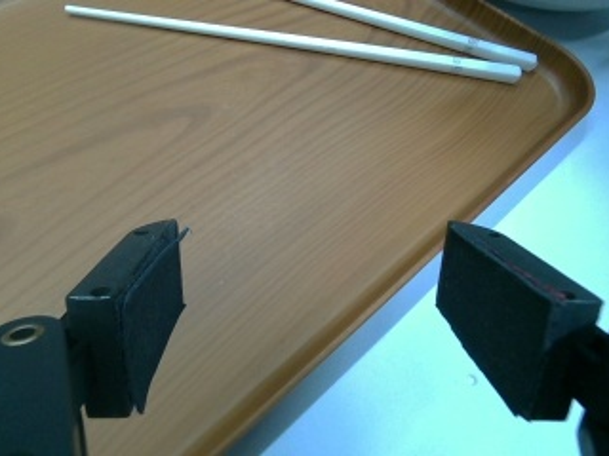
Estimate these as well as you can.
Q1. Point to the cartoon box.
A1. I don't see the cartoon box anywhere in the frame.

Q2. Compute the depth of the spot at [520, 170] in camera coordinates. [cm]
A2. 18.5 cm

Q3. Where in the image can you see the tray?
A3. [155, 143]

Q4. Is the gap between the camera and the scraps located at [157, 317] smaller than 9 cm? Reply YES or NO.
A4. I'd need a view that shows the scraps, and this one doesn't.

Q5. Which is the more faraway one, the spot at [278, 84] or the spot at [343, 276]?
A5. the spot at [278, 84]

